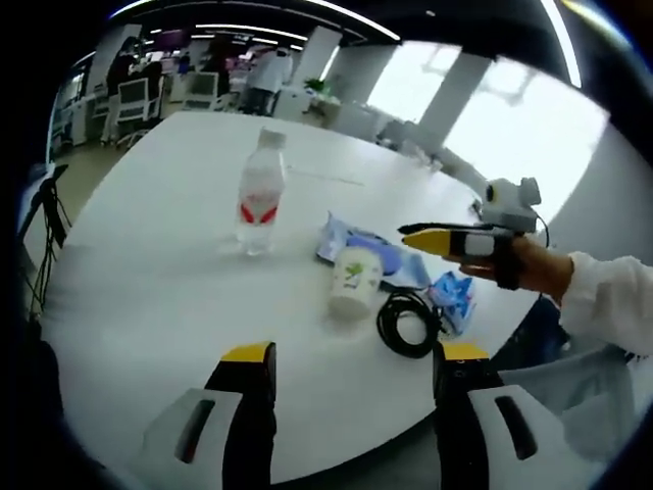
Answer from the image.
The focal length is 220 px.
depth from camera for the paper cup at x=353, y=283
26.1 centimeters
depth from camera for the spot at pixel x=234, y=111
206.1 centimeters
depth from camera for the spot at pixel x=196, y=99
150.0 centimeters
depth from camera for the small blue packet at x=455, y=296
39.4 centimeters
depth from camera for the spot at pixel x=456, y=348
9.0 centimeters
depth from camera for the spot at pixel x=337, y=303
25.9 centimeters
